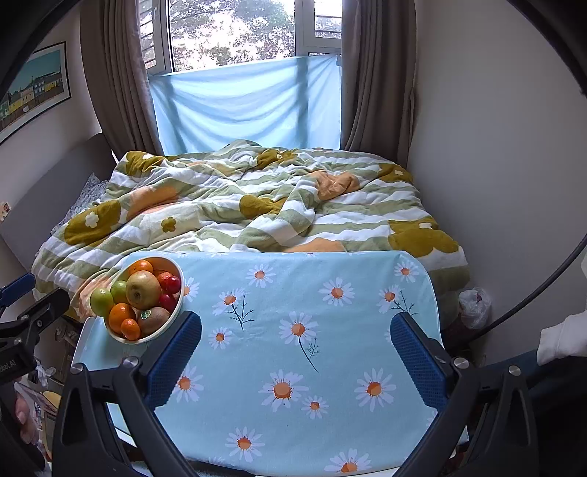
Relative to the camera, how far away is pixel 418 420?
0.727 feet

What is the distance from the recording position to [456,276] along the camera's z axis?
51.3 centimetres

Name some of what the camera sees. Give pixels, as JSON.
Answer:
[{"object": "bowl", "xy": [176, 312]}]

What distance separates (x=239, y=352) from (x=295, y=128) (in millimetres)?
1457

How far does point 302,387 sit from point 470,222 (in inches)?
34.33

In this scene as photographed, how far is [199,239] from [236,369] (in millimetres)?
546

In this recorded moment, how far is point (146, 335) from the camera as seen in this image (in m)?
0.302

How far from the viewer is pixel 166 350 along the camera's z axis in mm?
75

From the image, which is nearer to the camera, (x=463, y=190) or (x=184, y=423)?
(x=184, y=423)

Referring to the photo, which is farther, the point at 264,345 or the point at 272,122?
the point at 272,122

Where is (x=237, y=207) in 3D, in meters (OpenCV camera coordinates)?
(-0.211, -0.160, 0.811)

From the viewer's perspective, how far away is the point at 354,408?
25.2cm

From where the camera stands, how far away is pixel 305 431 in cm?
23.3

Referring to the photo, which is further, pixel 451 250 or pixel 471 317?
pixel 471 317

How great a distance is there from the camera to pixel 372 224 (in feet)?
2.502

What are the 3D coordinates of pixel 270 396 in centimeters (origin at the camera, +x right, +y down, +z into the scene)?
(-3.3, 20.7, 27.1)

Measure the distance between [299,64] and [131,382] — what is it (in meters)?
1.570

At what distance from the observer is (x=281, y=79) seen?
1.129m
